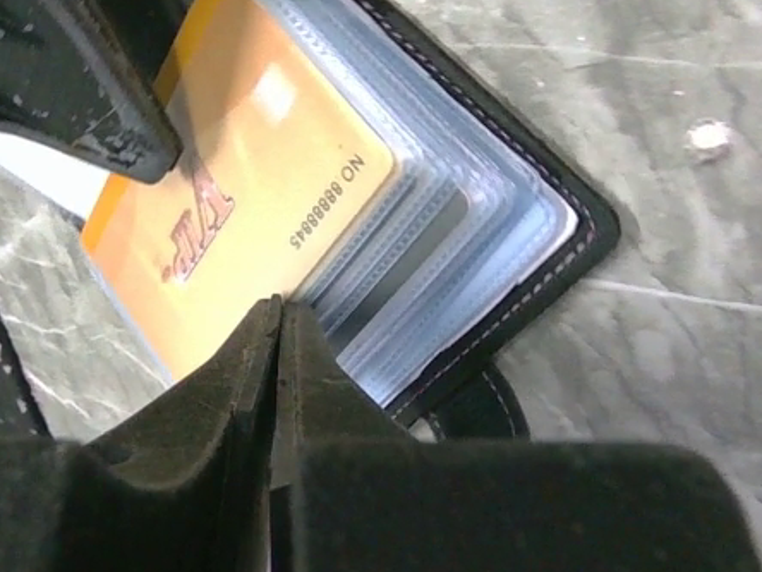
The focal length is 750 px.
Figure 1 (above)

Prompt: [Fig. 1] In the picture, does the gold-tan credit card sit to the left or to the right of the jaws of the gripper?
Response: Left

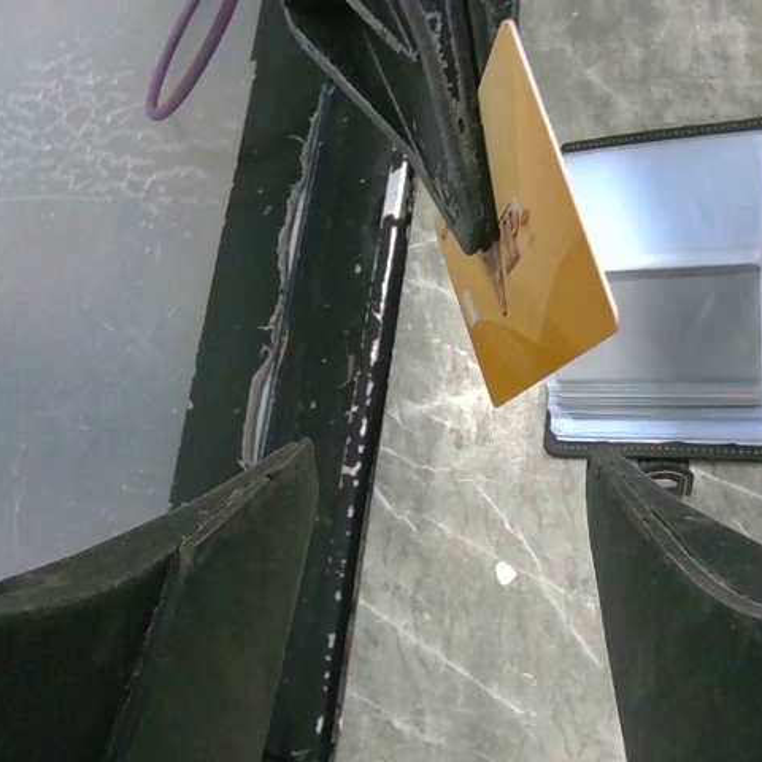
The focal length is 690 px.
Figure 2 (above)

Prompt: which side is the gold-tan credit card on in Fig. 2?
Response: Right

